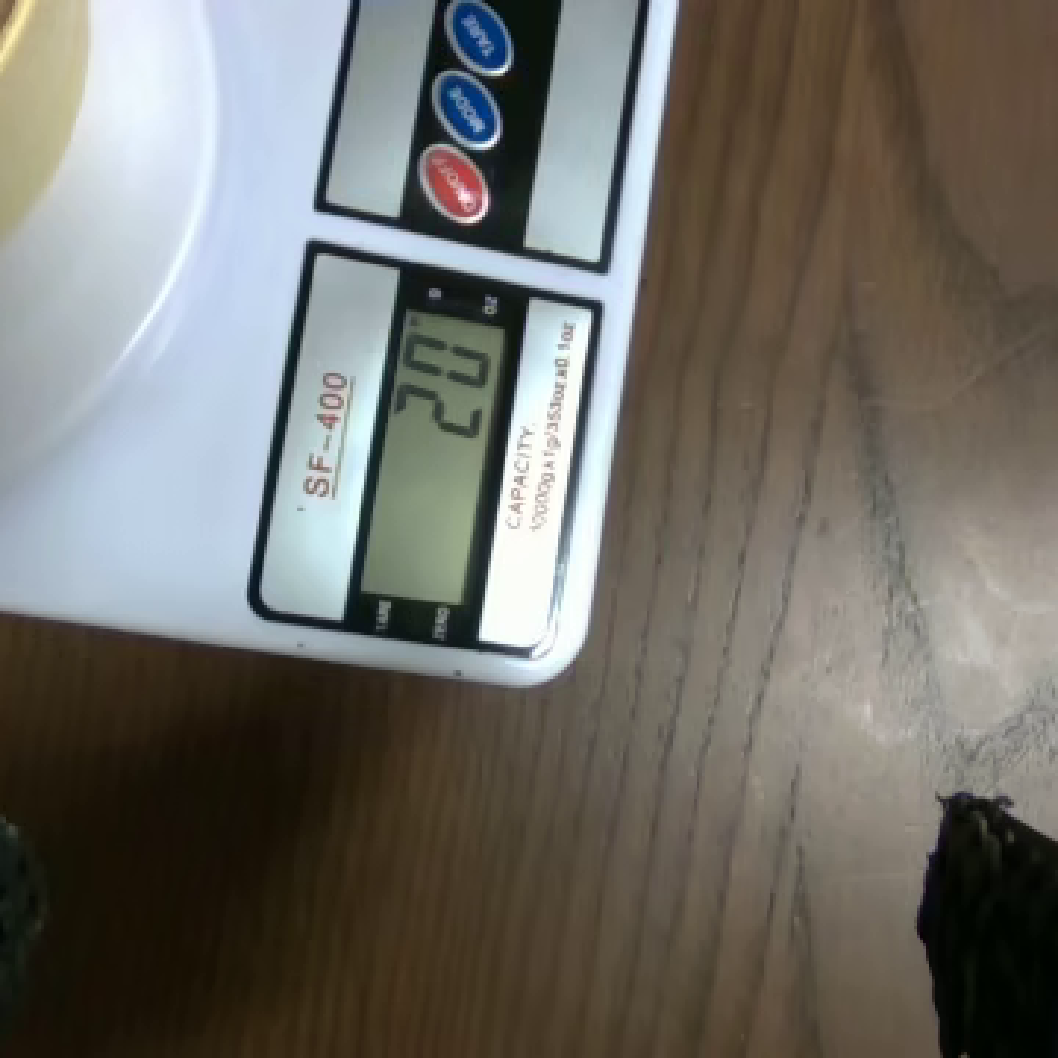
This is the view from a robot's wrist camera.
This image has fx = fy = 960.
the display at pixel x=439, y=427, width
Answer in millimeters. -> About 19 mm
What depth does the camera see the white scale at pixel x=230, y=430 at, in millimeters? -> About 167 mm
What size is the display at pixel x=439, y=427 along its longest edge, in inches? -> About 2.0 in
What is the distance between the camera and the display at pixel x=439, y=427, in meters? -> About 0.175 m
